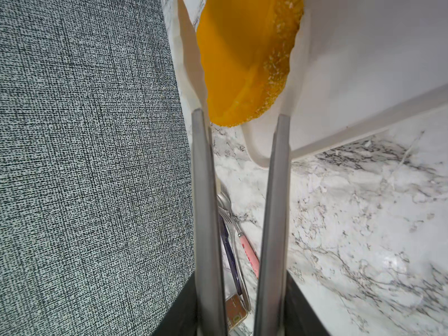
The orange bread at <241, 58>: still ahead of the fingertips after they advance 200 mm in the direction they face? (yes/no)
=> No.
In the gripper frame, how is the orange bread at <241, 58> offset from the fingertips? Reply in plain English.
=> Measured from the fingertips in gripper coordinates, the orange bread at <241, 58> lies 3 mm right, 95 mm up and 95 mm forward.
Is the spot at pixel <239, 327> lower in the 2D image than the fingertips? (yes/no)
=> Yes.
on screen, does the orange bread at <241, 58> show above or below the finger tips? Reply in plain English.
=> In the camera image, the orange bread at <241, 58> is above the finger tips.
